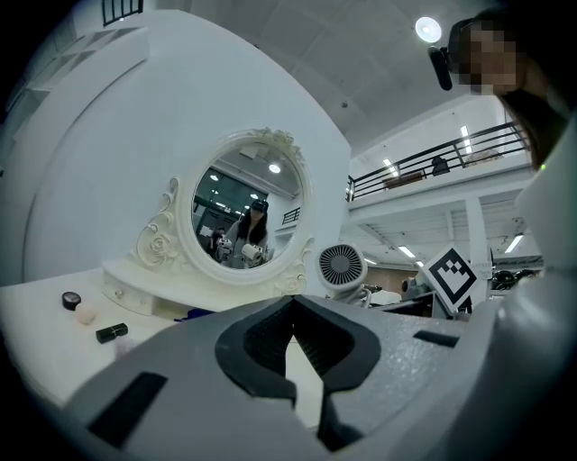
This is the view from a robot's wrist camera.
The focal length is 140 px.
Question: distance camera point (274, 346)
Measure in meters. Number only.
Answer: 0.076

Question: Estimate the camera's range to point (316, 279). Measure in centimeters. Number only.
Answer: 61.7

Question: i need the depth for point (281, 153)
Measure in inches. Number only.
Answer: 24.2

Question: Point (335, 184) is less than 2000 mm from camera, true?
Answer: Yes.

